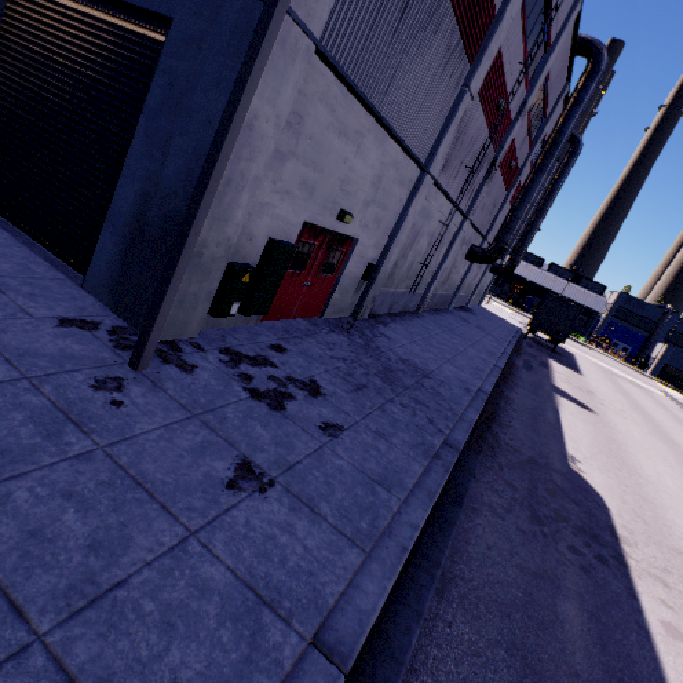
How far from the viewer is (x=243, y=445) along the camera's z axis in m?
5.29

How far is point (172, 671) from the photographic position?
290 cm

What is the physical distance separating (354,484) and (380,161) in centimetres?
758

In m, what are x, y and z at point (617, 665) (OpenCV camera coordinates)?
(3.07, 3.57, 5.23)

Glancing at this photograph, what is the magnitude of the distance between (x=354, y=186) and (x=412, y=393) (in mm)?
4785

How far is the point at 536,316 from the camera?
103 ft

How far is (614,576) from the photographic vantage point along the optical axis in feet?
23.1

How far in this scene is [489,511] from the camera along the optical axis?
709 centimetres

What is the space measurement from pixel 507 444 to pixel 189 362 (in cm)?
743

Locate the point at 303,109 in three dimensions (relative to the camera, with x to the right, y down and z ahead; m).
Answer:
(-0.62, -3.81, 6.90)

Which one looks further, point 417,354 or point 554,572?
point 417,354

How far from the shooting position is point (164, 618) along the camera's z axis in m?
3.15

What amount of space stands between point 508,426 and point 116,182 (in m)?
10.4

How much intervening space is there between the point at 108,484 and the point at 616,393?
31.8 m

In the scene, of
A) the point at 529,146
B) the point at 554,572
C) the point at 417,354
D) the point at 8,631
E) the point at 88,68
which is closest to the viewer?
the point at 8,631

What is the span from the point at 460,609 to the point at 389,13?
9053 millimetres

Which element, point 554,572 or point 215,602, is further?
point 554,572

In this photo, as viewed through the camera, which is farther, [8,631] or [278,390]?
[278,390]

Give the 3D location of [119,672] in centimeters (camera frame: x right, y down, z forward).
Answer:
(-130, 192, 276)

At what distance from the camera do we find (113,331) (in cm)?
633

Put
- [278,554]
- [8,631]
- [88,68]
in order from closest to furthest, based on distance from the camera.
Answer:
[8,631] < [278,554] < [88,68]

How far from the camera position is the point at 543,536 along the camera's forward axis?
7153 millimetres

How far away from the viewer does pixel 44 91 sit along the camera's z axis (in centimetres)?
793
